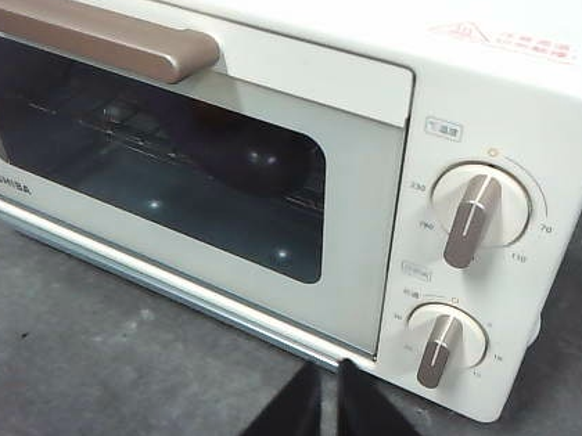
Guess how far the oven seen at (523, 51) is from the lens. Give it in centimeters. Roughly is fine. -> 20
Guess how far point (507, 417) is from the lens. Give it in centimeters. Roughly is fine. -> 33
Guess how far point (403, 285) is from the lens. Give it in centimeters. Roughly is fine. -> 27
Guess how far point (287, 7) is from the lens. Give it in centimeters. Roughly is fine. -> 23
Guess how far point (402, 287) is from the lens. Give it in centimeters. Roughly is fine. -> 27
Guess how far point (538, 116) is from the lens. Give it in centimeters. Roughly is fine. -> 19
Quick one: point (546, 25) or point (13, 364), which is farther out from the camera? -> point (13, 364)
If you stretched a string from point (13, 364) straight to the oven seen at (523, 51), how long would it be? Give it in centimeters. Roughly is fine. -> 31
